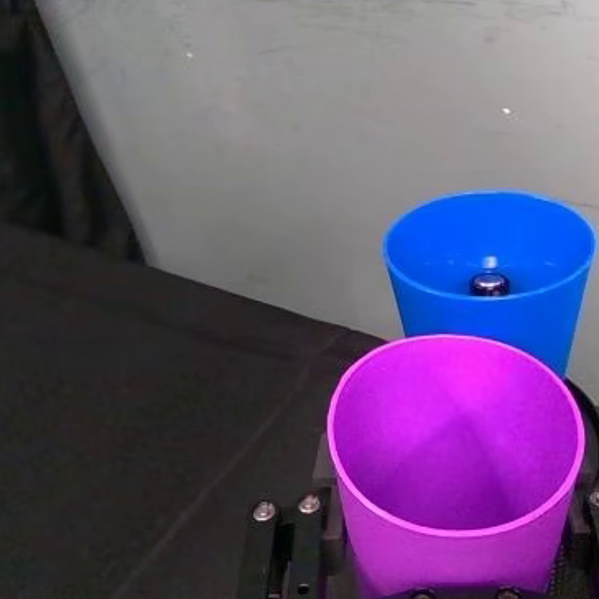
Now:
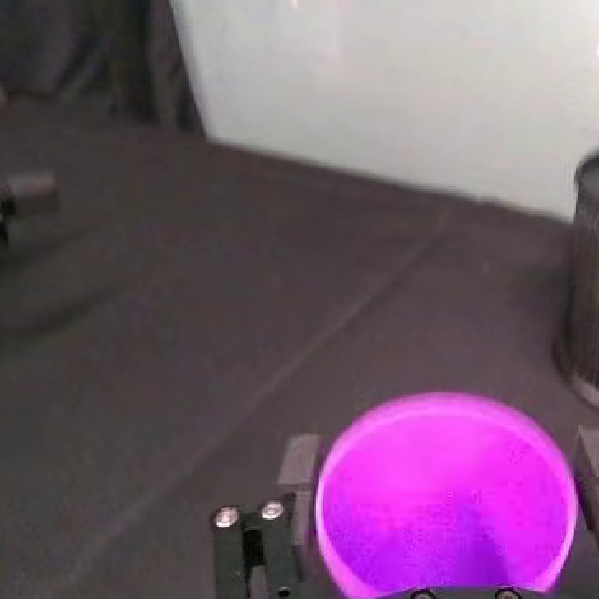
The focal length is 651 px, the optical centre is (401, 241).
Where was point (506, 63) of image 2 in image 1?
[410, 124]
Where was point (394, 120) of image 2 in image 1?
[305, 178]
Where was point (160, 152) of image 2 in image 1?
[24, 271]
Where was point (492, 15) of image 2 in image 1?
[391, 76]
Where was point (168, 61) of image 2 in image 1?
[64, 122]
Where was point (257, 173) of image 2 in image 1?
[123, 301]
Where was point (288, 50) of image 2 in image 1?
[190, 105]
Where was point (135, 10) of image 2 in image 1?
[17, 76]
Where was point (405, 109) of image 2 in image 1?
[315, 167]
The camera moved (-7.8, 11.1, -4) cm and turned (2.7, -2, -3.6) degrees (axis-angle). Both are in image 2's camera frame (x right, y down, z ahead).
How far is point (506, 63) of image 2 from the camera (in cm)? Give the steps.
Match in image 1: (410, 124)
Lens distortion: small
Corrected for the turn = (410, 124) rotated by (-2.7, 2, 3.6) degrees = (439, 157)
Shift in y = 157 - 63 = 94 px
Pixels from centre = 157 - 241 = -84 px
Depth = (focal length × move down - pixels from centre × move ahead) / shift = (651 × 11.1 - (-84) × (-4)) / 94 = (7226.1 - 336) / 94 = 6890.1 / 94 = 73.3 cm
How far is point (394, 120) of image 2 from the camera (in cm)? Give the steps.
Match in image 1: (305, 178)
Lens distortion: small
Corrected for the turn = (305, 178) rotated by (-2.7, 2, 3.6) degrees = (332, 204)
Shift in y = 204 - 120 = 84 px
Pixels from centre = 204 - 241 = -37 px
Depth = (focal length × move down - pixels from centre × move ahead) / shift = (651 × 11.1 - (-37) × (-4)) / 84 = (7226.1 - 148) / 84 = 7078.1 / 84 = 84.3 cm
